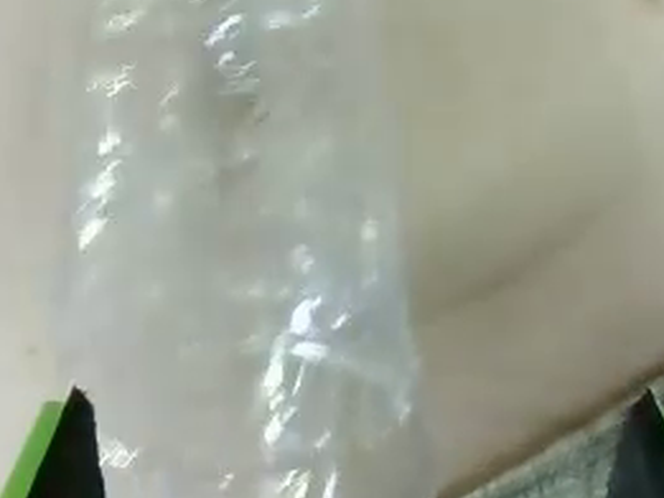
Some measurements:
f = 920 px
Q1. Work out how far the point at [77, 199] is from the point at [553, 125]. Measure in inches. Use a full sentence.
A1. The distance separating the point at [77, 199] and the point at [553, 125] is roughly 4.5 inches.

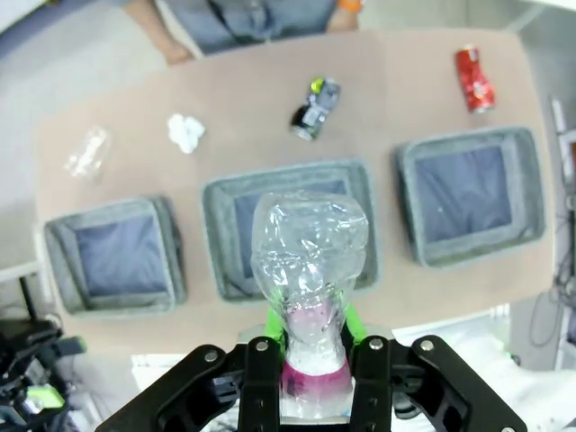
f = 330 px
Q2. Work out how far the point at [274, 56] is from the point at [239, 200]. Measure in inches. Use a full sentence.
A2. The distance separating the point at [274, 56] and the point at [239, 200] is roughly 11.3 inches.

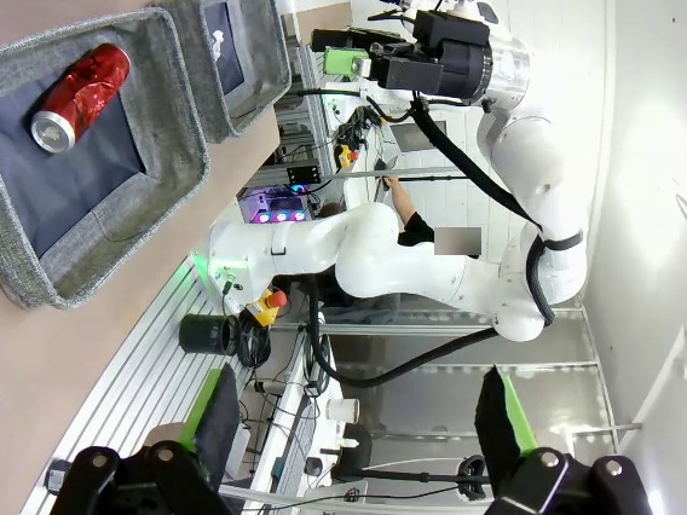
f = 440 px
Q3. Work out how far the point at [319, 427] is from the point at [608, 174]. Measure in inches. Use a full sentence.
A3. The distance separating the point at [319, 427] and the point at [608, 174] is roughly 119.3 inches.

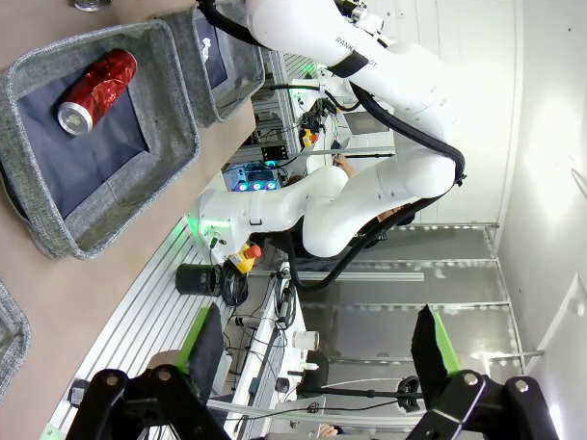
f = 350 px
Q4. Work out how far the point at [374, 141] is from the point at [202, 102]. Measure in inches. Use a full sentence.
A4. The distance separating the point at [374, 141] and the point at [202, 102] is roughly 109.8 inches.

